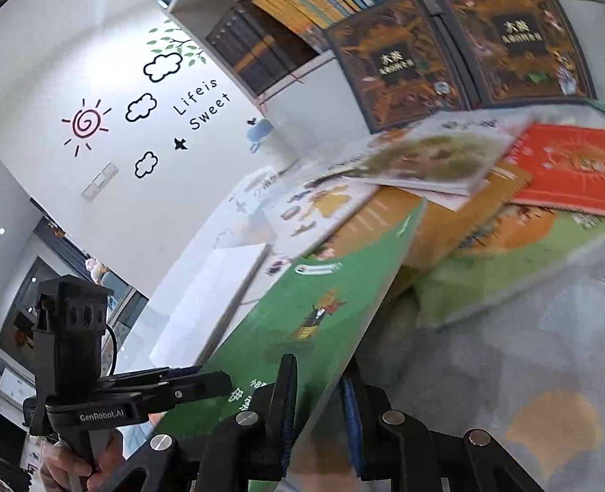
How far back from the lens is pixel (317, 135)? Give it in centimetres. Approx. 67.4 cm
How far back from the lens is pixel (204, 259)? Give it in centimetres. Approx. 59.7 cm
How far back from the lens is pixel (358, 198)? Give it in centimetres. Approx. 31.8 cm
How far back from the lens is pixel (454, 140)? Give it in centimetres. Approx. 26.8 cm
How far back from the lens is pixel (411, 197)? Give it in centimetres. Approx. 25.5 cm
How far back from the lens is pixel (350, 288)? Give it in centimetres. Approx. 16.1 cm
